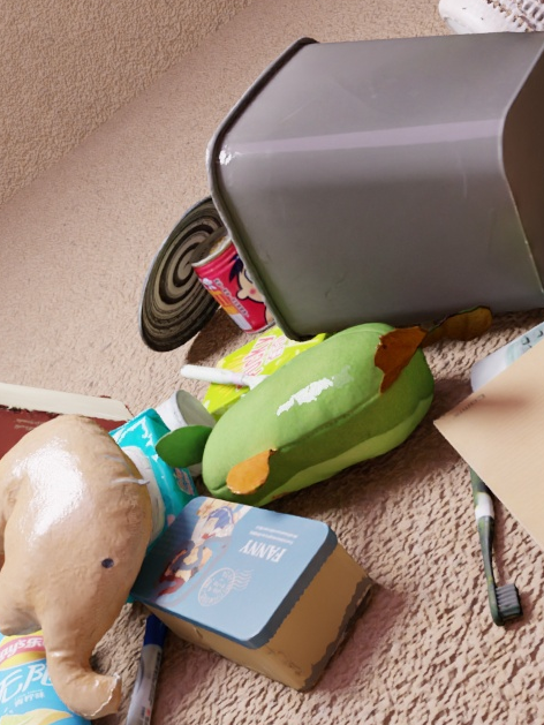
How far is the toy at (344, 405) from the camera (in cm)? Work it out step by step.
Endpoints: (203, 484), (491, 318)
Actual span ≈ 23.0 cm
Apparent span = √((491 − 203)² + (484 − 318)²) = 332 px
Focal length ≈ 1060 px
Distance from the camera = focal length × actual span ÷ apparent span = 1060 × 23.0 ÷ 332 = 73.4 cm
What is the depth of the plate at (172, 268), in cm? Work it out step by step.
Endpoints: (189, 209), (180, 346)
Actual span ≈ 14.0 cm
Apparent span = √((189 − 180)² + (346 − 209)²) = 137 px
Distance from the camera = focal length × actual span ÷ apparent span = 1060 × 14.0 ÷ 137 = 108.3 cm
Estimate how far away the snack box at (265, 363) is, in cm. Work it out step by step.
Endpoints: (212, 415), (325, 334)
Actual span ≈ 12.0 cm
Apparent span = √((325 − 212)² + (415 − 334)²) = 139 px
Distance from the camera = focal length × actual span ÷ apparent span = 1060 × 12.0 ÷ 139 = 91.5 cm
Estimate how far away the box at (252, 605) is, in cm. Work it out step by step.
Endpoints: (156, 540), (350, 628)
Actual span ≈ 13.4 cm
Apparent span = √((350 − 156)² + (628 − 540)²) = 213 px
Distance from the camera = focal length × actual span ÷ apparent span = 1060 × 13.4 ÷ 213 = 66.7 cm
